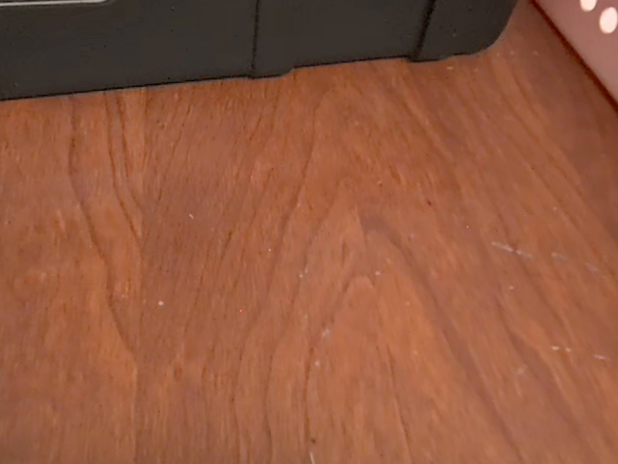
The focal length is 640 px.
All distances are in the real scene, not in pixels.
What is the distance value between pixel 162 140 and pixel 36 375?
3.79 inches

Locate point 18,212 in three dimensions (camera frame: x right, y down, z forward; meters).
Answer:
(-0.102, -0.006, 0.212)

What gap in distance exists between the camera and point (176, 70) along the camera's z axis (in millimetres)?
245

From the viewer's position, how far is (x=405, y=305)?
21.0cm

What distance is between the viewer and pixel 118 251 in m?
0.21

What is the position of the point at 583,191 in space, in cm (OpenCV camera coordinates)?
(9.6, -1.4, 24.7)

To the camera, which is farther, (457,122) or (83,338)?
(457,122)

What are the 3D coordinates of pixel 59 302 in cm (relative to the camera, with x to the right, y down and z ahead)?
(-8.0, 2.1, 19.4)

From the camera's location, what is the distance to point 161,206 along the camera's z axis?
0.22 metres

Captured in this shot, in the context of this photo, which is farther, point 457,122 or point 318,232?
point 457,122

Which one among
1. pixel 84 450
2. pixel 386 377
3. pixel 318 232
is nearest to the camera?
pixel 84 450

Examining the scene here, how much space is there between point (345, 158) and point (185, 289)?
0.262 ft

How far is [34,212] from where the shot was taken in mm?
213

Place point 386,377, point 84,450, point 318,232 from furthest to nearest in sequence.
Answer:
point 318,232, point 386,377, point 84,450

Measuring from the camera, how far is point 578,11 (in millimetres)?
280

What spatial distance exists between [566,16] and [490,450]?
18.2 centimetres

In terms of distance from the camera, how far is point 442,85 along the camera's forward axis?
274 mm

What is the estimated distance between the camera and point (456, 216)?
23.4 cm

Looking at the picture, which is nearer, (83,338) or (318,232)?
(83,338)

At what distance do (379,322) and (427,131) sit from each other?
0.278 feet

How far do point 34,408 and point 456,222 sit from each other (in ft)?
0.49

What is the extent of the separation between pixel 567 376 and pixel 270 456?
0.09 metres

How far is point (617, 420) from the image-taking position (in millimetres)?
196
